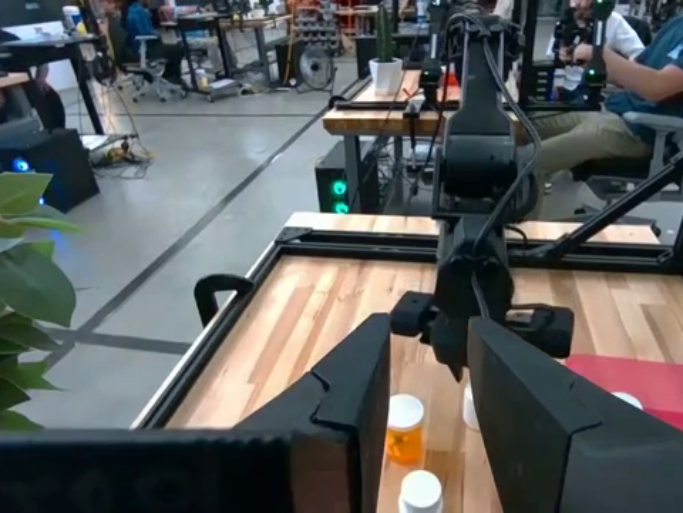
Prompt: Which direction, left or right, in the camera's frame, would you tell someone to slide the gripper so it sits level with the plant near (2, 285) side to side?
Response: left

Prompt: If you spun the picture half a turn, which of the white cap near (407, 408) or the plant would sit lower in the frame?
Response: the plant

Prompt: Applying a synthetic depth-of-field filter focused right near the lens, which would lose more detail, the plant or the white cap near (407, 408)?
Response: the white cap

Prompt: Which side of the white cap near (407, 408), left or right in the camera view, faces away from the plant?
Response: right

